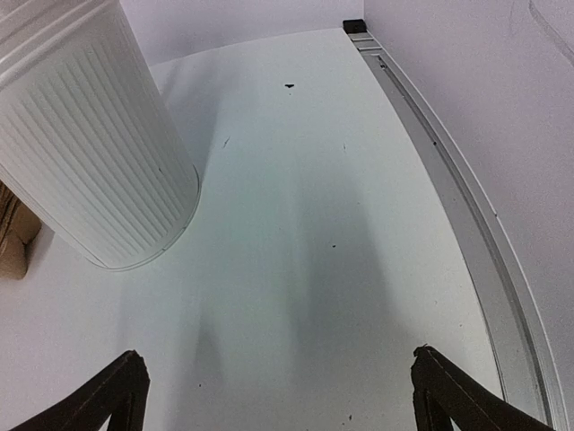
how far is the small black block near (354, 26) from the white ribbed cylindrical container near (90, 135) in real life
38.1 cm.

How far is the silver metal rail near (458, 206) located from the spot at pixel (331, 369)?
14.0 cm.

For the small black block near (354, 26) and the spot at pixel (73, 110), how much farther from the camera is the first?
25.8 cm.

